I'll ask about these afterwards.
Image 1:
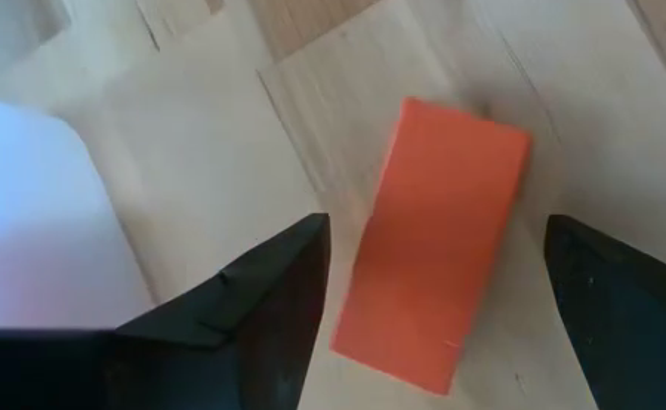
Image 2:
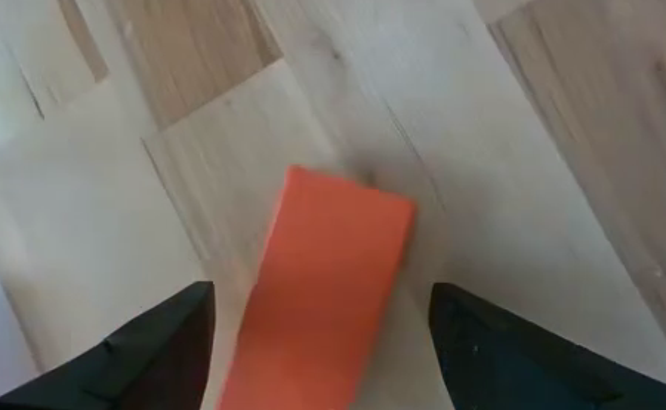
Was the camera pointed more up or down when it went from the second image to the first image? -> down
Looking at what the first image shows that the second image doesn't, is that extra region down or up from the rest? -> down
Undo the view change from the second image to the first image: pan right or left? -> right
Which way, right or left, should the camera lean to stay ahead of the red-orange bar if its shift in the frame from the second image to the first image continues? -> right
